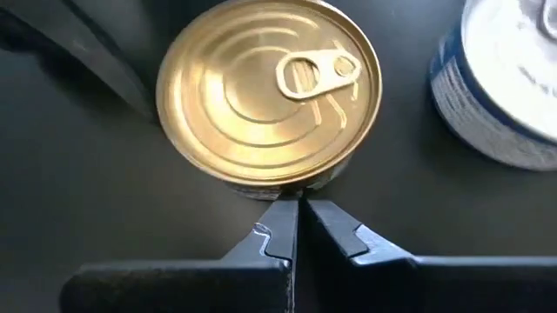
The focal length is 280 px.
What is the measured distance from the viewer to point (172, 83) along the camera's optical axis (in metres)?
0.113

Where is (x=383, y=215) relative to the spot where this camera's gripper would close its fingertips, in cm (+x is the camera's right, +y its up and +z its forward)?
(3.8, -0.8, 1.8)

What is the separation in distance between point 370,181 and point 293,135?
5.0 cm

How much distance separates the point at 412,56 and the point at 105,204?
17.6 cm

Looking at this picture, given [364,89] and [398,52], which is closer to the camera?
[364,89]

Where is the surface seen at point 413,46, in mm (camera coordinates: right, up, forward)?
(75, 60, 153)

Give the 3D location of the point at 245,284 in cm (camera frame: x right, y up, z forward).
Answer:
(-0.4, -1.5, 3.4)

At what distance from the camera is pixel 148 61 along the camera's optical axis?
0.162 metres

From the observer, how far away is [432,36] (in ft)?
0.504

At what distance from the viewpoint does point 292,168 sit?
0.341 ft

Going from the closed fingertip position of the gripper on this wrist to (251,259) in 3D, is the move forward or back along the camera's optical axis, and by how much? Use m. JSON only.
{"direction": "back", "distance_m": 0.052}

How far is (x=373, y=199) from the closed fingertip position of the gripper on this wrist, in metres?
0.040

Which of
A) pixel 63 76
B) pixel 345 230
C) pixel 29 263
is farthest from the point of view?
pixel 63 76

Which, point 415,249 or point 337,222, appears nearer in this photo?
point 337,222

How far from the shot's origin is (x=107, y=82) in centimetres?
13.8

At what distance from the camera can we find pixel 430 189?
0.130 m

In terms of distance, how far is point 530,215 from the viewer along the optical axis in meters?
0.123

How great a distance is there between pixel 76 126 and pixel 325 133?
0.445ft

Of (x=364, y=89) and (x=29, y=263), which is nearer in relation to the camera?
(x=364, y=89)

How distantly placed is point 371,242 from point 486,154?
0.307 feet

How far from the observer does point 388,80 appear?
148mm

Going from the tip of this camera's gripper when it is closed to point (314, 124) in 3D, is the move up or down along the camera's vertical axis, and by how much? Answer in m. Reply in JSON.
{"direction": "up", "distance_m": 0.030}

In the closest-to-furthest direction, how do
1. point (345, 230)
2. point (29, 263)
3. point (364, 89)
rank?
1. point (345, 230)
2. point (364, 89)
3. point (29, 263)

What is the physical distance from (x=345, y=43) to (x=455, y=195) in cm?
8.5

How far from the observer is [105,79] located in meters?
0.138

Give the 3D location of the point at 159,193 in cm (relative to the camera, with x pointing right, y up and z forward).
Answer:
(-5.7, -1.8, 13.8)
